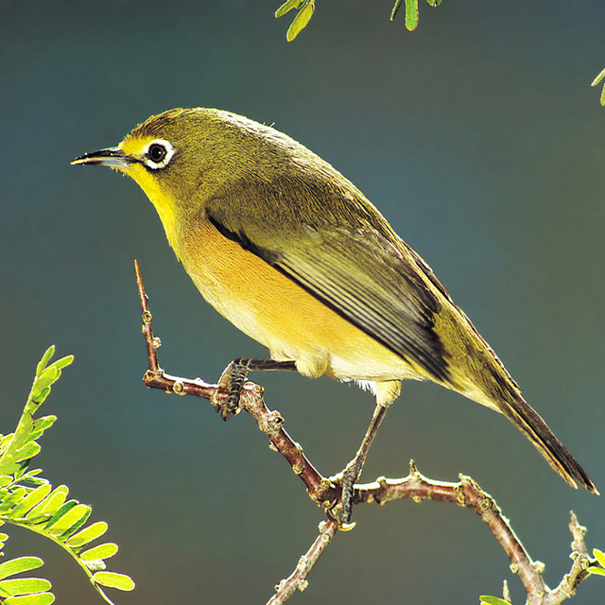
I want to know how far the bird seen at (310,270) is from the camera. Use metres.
0.190
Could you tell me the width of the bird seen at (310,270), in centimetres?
4.8
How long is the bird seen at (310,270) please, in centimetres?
10.8
